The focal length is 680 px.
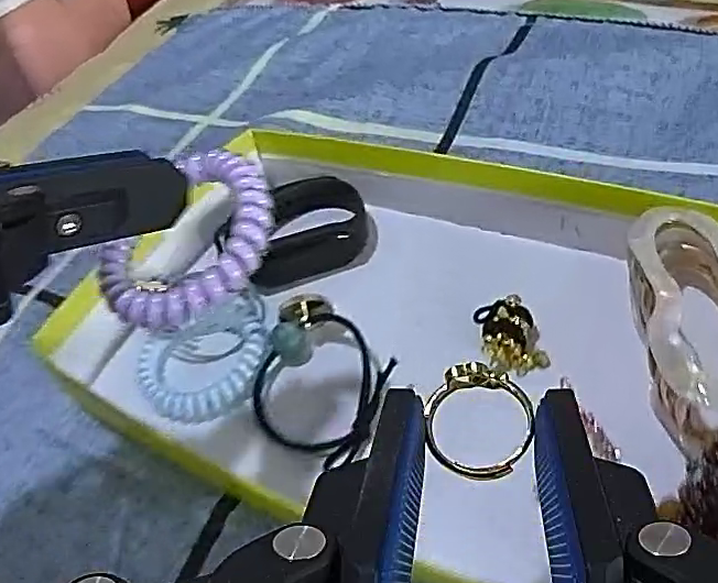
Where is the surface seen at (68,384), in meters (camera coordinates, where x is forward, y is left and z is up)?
(0.237, 0.109, -0.035)

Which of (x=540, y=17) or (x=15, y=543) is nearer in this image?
(x=15, y=543)

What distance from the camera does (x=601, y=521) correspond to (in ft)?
0.265

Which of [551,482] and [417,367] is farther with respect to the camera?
[417,367]

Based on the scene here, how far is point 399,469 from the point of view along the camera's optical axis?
0.323ft

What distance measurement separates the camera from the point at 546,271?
0.255 metres

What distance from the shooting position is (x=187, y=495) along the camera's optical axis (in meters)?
0.220

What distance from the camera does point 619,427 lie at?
201 mm

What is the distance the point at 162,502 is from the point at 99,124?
0.304m

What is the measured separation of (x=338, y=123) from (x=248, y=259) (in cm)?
21.7

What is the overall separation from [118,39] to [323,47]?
108.7 cm

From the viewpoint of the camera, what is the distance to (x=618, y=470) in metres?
0.094

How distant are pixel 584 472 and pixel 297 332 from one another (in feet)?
0.543

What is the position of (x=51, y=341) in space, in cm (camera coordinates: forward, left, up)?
(24.8, 12.2, -2.1)

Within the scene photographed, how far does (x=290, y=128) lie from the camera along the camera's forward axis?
0.366 m

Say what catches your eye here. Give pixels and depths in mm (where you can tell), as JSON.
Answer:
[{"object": "pale blue coil tie", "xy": [198, 374]}, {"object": "black hair tie", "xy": [319, 385]}, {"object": "small dark charm", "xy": [509, 330], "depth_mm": 226}, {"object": "gold ring", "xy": [476, 424]}]

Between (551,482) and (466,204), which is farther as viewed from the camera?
(466,204)

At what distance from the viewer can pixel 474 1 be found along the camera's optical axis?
0.450 meters
